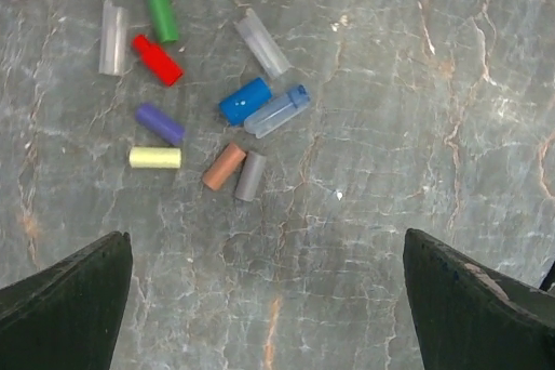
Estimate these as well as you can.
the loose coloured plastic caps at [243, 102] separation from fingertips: 6 in
